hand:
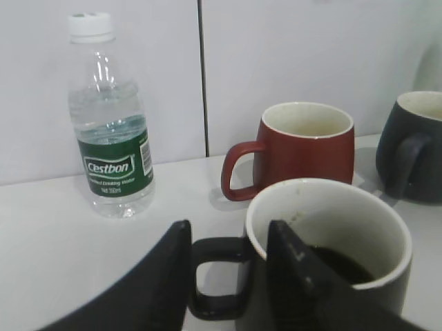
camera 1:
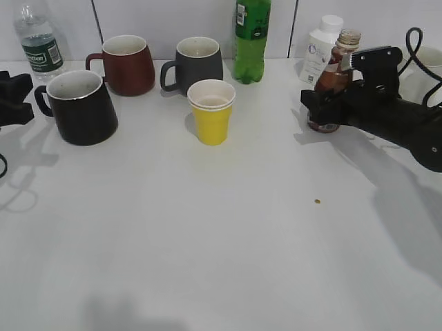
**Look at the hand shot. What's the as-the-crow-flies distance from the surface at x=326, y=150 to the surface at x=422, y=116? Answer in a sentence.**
The direct distance between the surface at x=326, y=150 and the surface at x=422, y=116 works out to 9.9 centimetres.

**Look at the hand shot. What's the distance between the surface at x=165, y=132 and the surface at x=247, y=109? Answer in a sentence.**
A string stretched from the surface at x=165, y=132 to the surface at x=247, y=109 would measure 10.0 centimetres.

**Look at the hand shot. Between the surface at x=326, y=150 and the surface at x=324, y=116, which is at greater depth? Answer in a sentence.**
Depth comparison of the surface at x=326, y=150 and the surface at x=324, y=116: the farther is the surface at x=324, y=116.

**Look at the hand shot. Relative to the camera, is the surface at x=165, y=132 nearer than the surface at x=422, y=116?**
No

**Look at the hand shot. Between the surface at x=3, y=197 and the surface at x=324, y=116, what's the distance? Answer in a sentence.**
A straight line from the surface at x=3, y=197 to the surface at x=324, y=116 would be 32.9 centimetres long.

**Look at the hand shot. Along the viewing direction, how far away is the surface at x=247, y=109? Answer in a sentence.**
The picture puts the surface at x=247, y=109 at a depth of 40.1 centimetres.

